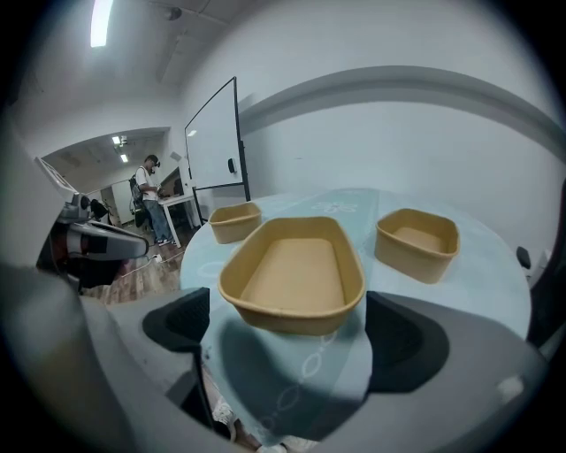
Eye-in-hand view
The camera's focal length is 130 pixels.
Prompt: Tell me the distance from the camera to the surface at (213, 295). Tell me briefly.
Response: The depth of the surface at (213, 295) is 13.3 cm.

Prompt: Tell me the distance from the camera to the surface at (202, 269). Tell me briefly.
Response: The depth of the surface at (202, 269) is 17.8 cm.

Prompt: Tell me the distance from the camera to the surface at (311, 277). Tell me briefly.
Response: The depth of the surface at (311, 277) is 15.0 cm.

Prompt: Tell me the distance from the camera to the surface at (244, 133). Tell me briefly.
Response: The depth of the surface at (244, 133) is 121.3 cm.

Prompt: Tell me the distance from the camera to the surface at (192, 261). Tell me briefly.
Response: The depth of the surface at (192, 261) is 19.9 cm.

